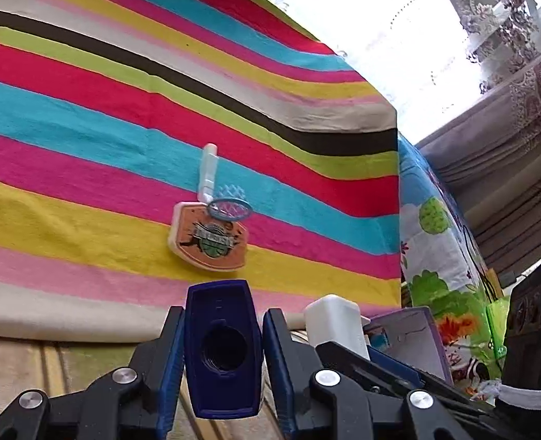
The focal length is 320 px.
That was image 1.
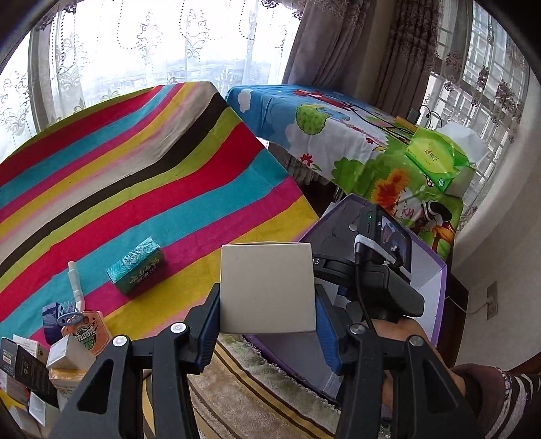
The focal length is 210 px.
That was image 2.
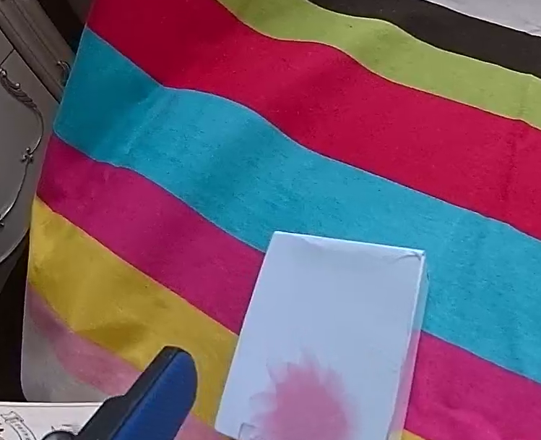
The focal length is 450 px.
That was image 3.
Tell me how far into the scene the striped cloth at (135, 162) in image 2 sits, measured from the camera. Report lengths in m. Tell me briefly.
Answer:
Looks like 0.361m.
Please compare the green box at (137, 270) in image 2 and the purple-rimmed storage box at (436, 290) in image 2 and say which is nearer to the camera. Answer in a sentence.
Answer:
The green box is closer to the camera.
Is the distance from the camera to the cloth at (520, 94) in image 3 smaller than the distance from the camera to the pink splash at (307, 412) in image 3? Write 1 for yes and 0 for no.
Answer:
0
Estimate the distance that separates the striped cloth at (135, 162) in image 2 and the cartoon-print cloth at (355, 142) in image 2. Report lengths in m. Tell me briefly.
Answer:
Around 0.459m, point to point.
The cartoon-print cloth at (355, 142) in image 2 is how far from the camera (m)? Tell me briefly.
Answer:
Maybe 0.366m.
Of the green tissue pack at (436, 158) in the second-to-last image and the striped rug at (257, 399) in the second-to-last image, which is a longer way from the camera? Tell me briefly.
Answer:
Looks like the green tissue pack.
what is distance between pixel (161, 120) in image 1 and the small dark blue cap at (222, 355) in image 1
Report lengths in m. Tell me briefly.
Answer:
roughly 0.263m
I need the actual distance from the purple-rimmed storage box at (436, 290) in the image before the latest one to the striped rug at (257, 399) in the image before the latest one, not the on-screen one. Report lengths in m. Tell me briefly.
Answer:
Just about 0.336m.
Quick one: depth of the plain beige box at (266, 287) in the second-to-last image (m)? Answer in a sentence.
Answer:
I'd estimate 0.105m.
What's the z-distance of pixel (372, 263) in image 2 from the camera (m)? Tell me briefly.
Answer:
Around 0.152m.
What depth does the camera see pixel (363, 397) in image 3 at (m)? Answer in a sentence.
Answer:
That's 0.154m.
